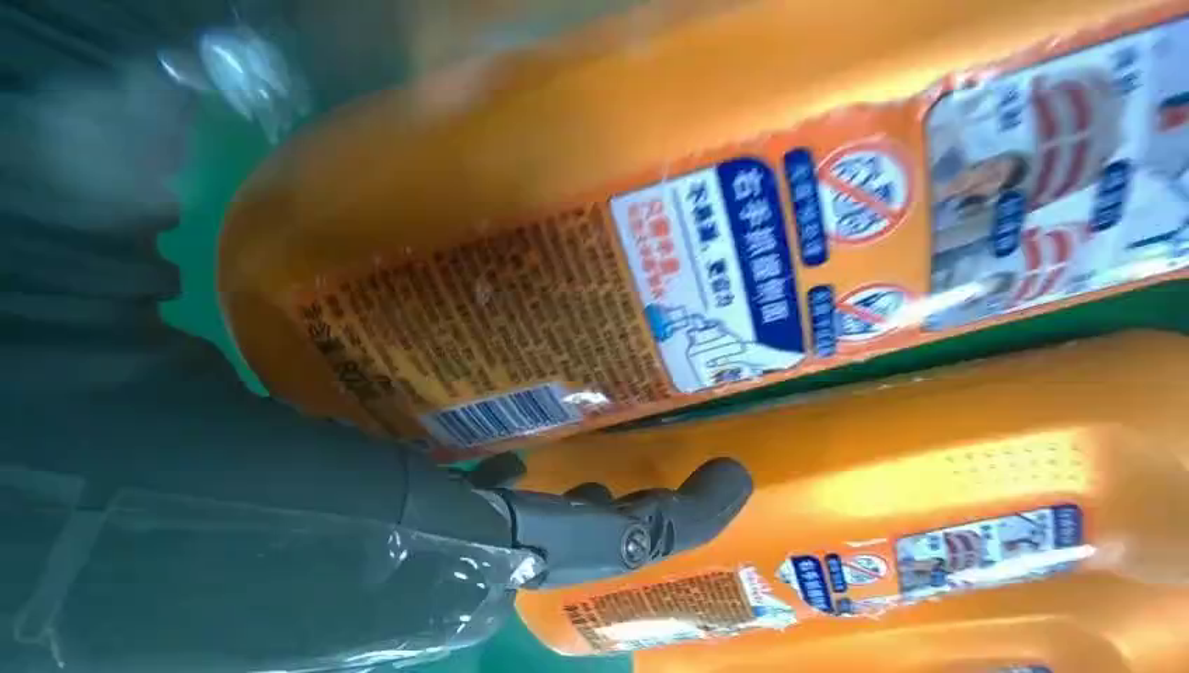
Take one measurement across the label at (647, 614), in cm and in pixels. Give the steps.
Real size ~ 6.8 cm
Edge pixels: (574, 625), (771, 596)
Size in pixels = sqrt((771 - 574)**2 + (625 - 596)**2) = 199 px
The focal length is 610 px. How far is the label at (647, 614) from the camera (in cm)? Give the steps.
Depth = focal length * real size / size in pixels = 610 * 6.8 / 199 = 20.8 cm
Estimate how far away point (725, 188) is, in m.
0.094
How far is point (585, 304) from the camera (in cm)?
10.7
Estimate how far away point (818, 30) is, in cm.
8.6
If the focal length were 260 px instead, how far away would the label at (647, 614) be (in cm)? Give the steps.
Depth = focal length * real size / size in pixels = 260 * 6.8 / 199 = 8.9 cm
